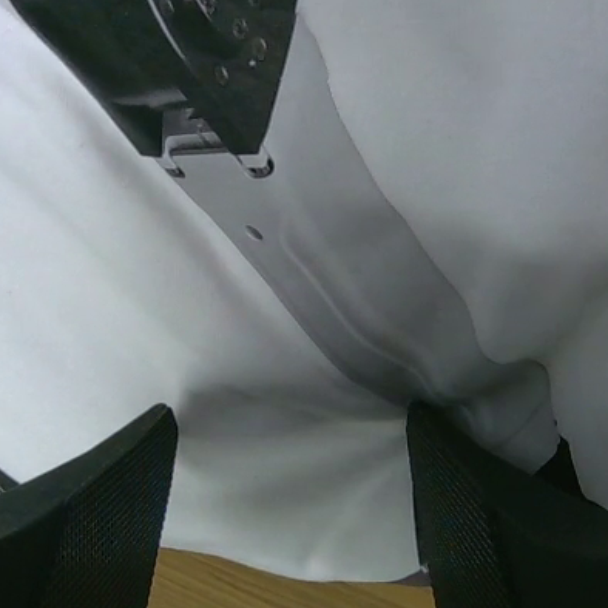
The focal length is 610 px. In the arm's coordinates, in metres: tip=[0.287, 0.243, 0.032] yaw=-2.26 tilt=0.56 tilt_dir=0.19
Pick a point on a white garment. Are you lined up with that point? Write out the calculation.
White garment: at (580, 131)
Going straight down, the gripper lands at: (288, 416)
Gap right in the picture ≈ 0.054 m
Gap up in the picture ≈ 0.072 m
Picture right, in the arm's axes = (cos(yaw), sin(yaw)) = (cos(-2.26), sin(-2.26)) = (-0.636, -0.772)
Picture up, in the arm's axes = (-sin(yaw), cos(yaw)) = (0.772, -0.636)
Move = gap right · picture right + gap up · picture up = 0.054 · (-0.636, -0.772) + 0.072 · (0.772, -0.636) = (0.021, -0.087) m
Target = tip + move = (0.287, 0.243) + (0.021, -0.087) = (0.308, 0.156) m
Length of the move = √(0.021² + (-0.087)²) = 0.089 m
Lined up (within 0.02 m)? 0.089 ≥ 0.02, so no
